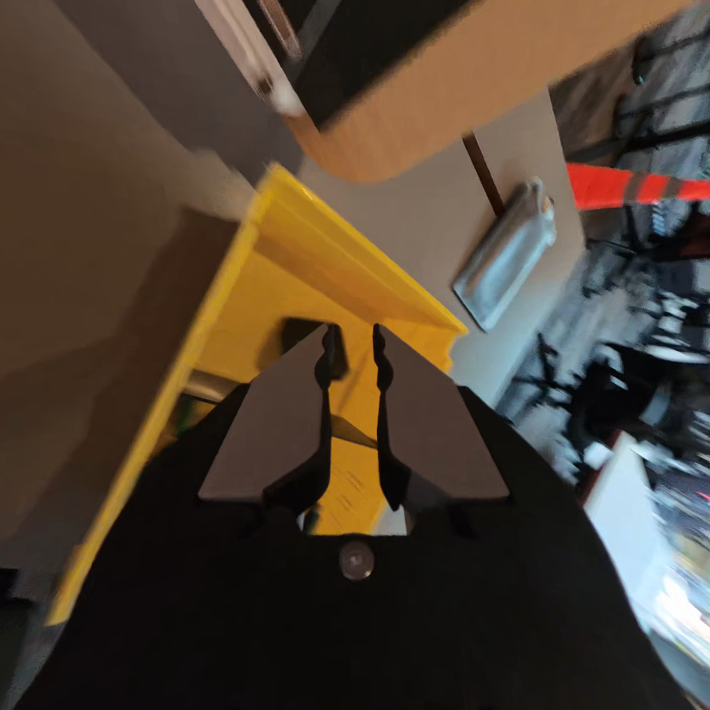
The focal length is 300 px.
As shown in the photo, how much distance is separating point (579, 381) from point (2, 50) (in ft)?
7.25

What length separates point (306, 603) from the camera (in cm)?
4.5

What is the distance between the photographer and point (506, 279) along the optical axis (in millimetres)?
456

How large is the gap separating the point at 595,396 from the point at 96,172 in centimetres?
201.5

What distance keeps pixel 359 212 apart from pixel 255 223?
0.17 m

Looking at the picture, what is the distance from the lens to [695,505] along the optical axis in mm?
2891

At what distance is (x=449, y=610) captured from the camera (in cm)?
4.4

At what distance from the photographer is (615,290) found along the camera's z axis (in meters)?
2.63

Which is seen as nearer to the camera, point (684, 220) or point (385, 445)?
point (385, 445)

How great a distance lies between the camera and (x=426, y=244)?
37.0 centimetres

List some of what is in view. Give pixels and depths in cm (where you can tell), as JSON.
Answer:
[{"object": "switch", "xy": [294, 332]}, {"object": "bin", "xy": [307, 269], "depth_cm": 28.5}]

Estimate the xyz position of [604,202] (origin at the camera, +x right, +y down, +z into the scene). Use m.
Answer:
(1.137, -0.697, 1.358)

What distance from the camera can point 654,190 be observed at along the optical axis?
123.3 centimetres

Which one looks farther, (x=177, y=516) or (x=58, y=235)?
(x=58, y=235)

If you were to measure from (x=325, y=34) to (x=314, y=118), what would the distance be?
36 mm

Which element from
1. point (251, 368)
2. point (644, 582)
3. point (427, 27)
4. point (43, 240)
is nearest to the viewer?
point (427, 27)

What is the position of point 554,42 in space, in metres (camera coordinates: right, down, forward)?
(0.090, -0.141, 0.134)

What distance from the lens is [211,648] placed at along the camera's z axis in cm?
4.1
